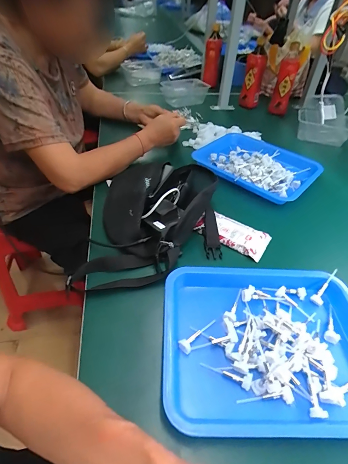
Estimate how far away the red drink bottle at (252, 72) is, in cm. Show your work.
Edge pixels: (262, 35), (247, 109)
True size ≈ 27.0 cm
Size in pixels = √((262 − 247)² + (109 − 35)²) = 76 px
Focal length ≈ 280 px
Depth = focal length × true size / size in pixels = 280 × 27.0 / 76 = 99.5 cm
